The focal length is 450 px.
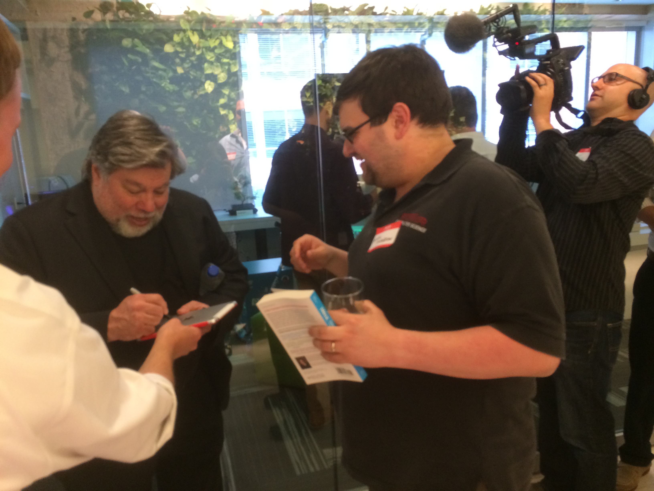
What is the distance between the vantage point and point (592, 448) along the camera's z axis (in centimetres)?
164

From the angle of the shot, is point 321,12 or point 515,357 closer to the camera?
point 515,357

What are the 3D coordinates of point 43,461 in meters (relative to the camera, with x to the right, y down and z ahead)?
(-0.37, 0.28, 0.58)

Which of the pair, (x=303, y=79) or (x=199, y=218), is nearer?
(x=199, y=218)

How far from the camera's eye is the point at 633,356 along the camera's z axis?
200cm

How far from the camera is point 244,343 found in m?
2.21

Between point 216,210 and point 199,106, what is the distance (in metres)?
0.47

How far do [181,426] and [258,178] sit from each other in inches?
43.2

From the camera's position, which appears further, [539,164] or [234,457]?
[234,457]

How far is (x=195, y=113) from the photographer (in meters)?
1.97

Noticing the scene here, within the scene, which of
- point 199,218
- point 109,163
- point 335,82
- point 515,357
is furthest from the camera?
point 335,82

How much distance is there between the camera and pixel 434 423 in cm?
100

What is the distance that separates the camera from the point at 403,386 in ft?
3.36

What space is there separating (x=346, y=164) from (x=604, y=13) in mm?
1749

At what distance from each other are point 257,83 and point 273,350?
128 cm

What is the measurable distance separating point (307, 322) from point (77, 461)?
427 mm

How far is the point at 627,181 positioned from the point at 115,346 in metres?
1.76

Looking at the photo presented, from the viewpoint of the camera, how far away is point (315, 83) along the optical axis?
2.02 meters

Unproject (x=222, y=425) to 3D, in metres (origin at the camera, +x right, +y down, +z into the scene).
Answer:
(-0.42, 0.73, 1.80)

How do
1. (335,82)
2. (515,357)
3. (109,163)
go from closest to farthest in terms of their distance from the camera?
(515,357) → (109,163) → (335,82)

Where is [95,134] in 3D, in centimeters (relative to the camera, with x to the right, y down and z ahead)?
(-86, -41, 165)

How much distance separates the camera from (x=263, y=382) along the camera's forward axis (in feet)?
7.43

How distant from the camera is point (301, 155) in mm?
2084
